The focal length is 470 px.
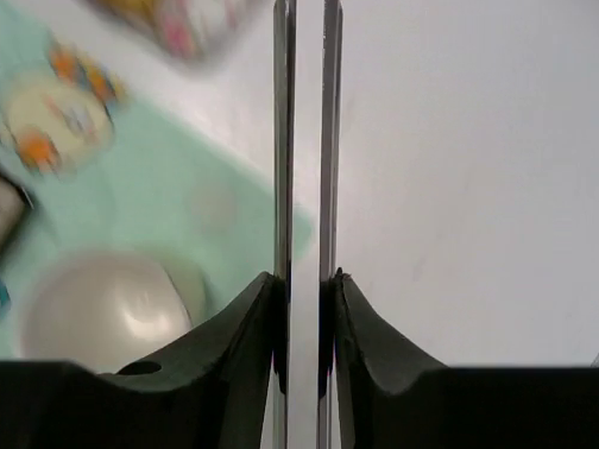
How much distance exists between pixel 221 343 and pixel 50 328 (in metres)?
0.163

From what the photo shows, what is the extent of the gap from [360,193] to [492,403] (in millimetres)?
306

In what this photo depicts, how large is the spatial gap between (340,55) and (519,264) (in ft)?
0.670

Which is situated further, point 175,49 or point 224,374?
point 175,49

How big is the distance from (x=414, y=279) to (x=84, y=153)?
0.809 ft

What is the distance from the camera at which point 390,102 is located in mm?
335

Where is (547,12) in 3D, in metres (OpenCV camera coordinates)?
(0.187, -0.160, 0.340)

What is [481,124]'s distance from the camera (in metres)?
0.339

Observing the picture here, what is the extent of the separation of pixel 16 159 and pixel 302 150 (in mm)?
193

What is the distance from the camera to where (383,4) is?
0.333 m

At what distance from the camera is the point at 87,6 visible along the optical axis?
12.68 inches

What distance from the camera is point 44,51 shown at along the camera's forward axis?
32.1cm

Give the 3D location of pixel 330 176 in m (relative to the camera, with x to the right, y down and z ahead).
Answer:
(0.023, -0.034, 0.333)

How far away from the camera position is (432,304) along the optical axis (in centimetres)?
33.9

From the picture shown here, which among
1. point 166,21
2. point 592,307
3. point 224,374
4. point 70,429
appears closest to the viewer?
point 70,429

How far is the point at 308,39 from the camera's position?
33.1 centimetres

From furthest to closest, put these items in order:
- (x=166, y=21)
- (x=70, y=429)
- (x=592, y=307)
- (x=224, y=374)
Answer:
1. (x=592, y=307)
2. (x=166, y=21)
3. (x=224, y=374)
4. (x=70, y=429)

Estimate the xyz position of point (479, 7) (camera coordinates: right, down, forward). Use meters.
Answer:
(0.133, -0.160, 0.337)

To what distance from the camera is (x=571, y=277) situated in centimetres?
34.4

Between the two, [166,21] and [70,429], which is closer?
[70,429]

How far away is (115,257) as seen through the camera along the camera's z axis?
21.8 centimetres

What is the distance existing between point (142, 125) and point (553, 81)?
0.303 metres

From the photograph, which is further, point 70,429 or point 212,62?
point 212,62
